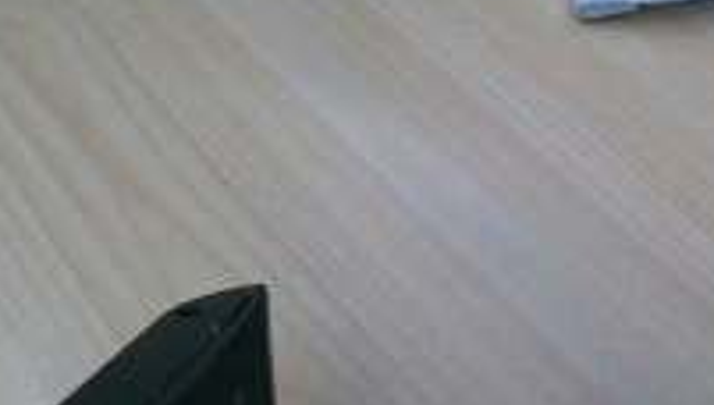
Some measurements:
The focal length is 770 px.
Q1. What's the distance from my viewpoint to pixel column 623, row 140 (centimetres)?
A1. around 15.4 centimetres

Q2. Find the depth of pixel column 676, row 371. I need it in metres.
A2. around 0.125 metres

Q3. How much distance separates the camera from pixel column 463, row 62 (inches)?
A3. around 6.7 inches

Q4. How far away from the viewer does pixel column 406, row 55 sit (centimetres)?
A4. around 17.2 centimetres

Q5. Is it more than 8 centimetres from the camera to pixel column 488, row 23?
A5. yes

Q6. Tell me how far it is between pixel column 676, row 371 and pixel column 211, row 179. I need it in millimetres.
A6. around 95 millimetres

